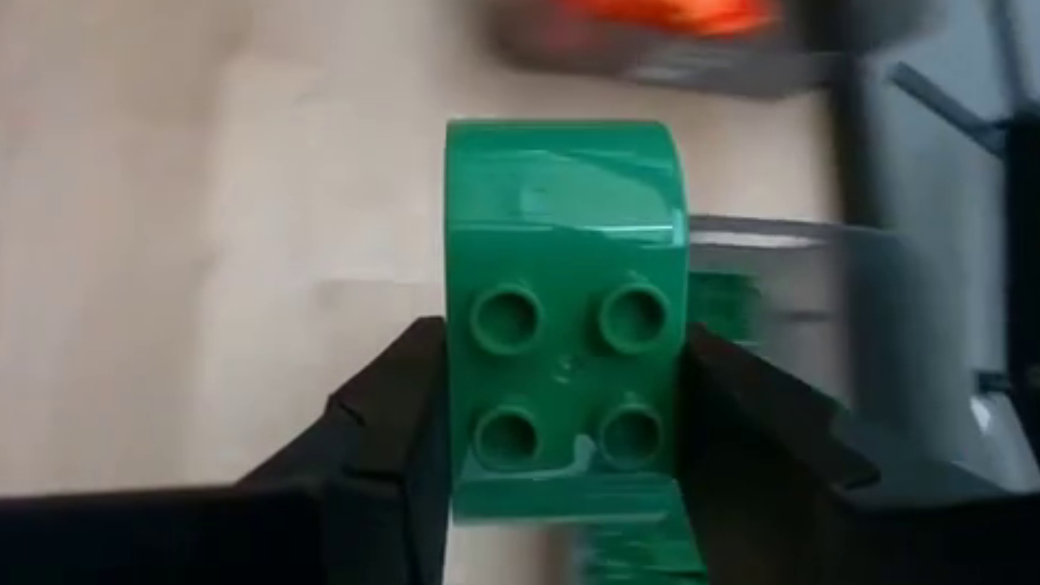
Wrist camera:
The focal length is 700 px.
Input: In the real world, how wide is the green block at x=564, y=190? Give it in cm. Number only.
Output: 3.1
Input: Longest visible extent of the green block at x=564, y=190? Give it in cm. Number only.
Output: 4.9
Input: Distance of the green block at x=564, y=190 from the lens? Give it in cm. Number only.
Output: 9.4
